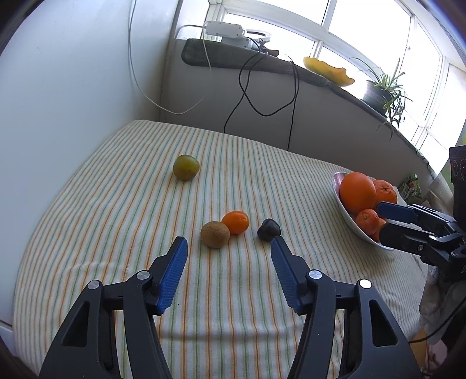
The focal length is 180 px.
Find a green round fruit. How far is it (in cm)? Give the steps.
Location: (186, 165)
Endpoints: (177, 178), (193, 157)
Apparent size = √((193 - 177)² + (178 - 157)²) = 26 px
Real size ≈ 3.2 cm
Distance = focal length · real size / apparent size = 180 · 3.2 / 26 = 22.2 cm
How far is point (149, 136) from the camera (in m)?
0.280
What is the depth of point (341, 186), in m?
0.253
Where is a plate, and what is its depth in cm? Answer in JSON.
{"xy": [337, 178], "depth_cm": 27.1}
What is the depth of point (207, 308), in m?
0.121
